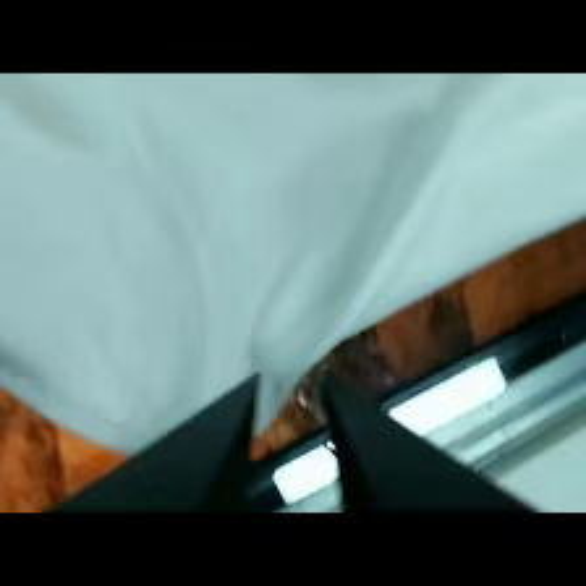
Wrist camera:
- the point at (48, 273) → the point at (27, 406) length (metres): 0.061
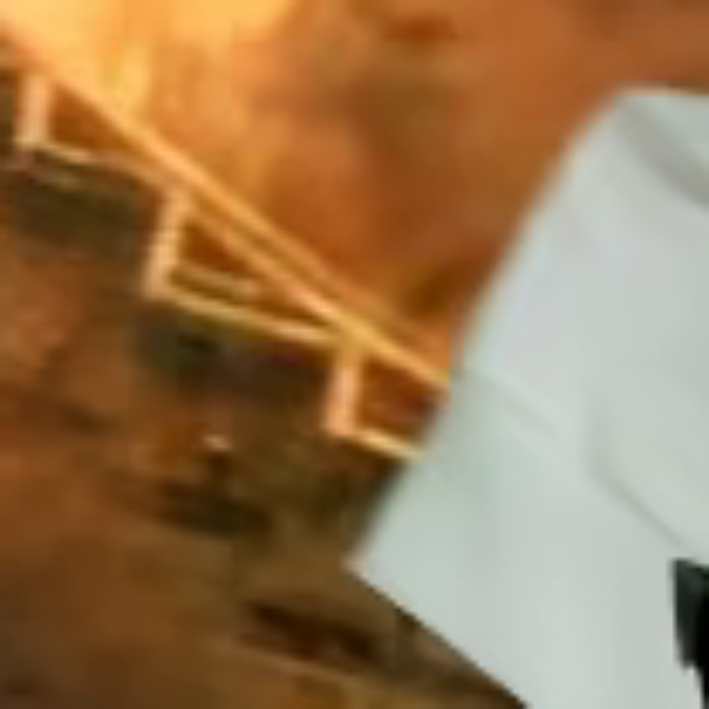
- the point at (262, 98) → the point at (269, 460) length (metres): 0.077
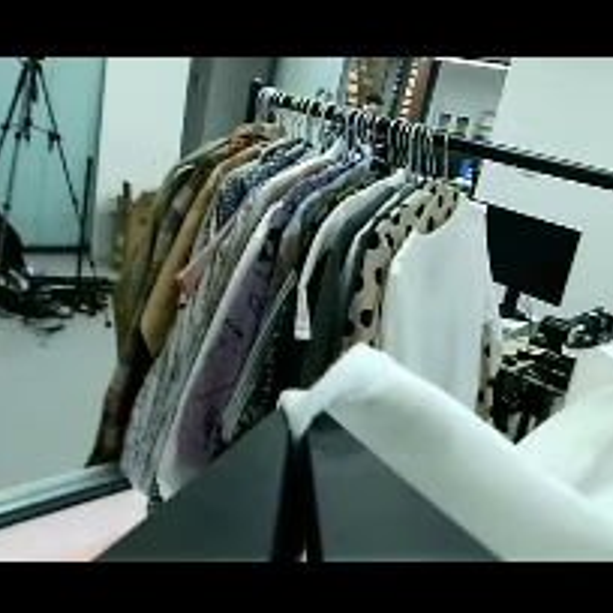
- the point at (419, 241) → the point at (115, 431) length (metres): 0.713
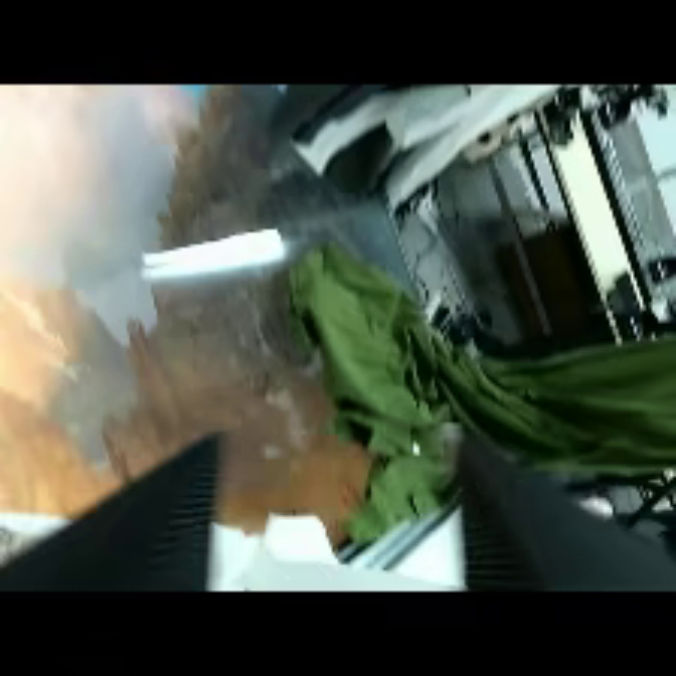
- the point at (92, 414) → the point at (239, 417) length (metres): 0.191
